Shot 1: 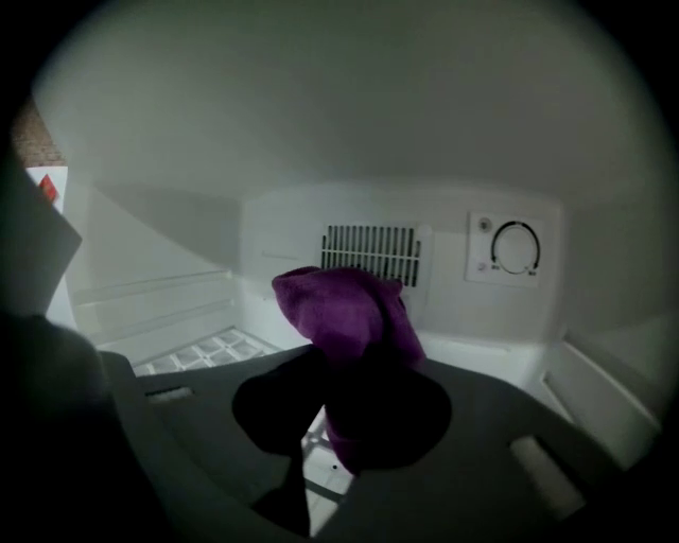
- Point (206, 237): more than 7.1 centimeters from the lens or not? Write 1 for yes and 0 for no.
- 1
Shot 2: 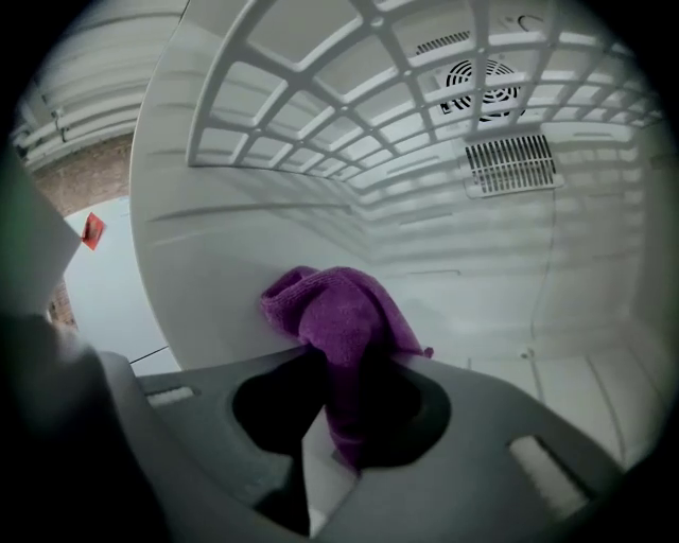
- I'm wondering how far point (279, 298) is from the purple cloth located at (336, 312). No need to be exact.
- Best guess: 4 centimeters.
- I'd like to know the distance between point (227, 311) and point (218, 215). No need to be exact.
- 6 centimeters or so.
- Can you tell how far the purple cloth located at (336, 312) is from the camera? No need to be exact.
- 9 centimeters, roughly.
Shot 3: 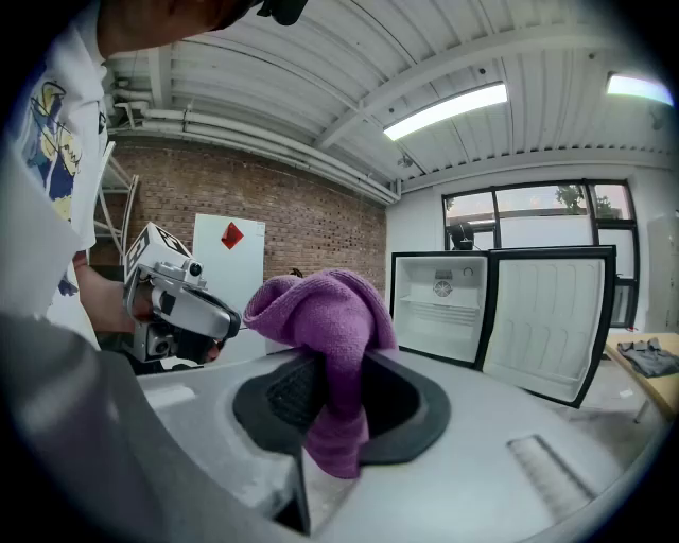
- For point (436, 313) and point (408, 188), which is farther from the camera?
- Point (408, 188) sits farther back.
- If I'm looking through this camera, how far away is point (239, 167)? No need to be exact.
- Its depth is about 147 centimeters.
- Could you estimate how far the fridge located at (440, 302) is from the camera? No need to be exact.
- The camera is 71 centimeters from the fridge located at (440, 302).
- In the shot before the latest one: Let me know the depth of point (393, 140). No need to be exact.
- Roughly 10 centimeters from the viewpoint.
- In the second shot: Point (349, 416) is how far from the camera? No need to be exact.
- It's 9 centimeters away.
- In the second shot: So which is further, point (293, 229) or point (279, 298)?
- Point (293, 229) is farther.
